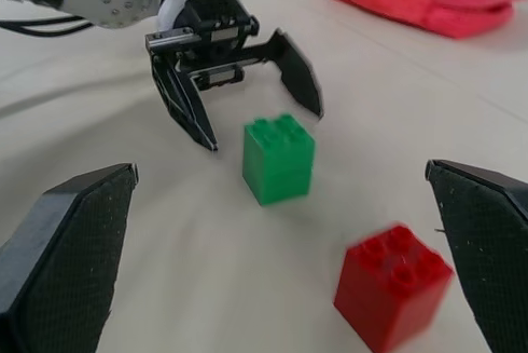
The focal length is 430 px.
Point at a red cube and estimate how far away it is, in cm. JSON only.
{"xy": [392, 286], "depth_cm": 15.4}
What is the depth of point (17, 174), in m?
0.25
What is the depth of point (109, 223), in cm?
8.5
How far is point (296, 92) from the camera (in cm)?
30.7
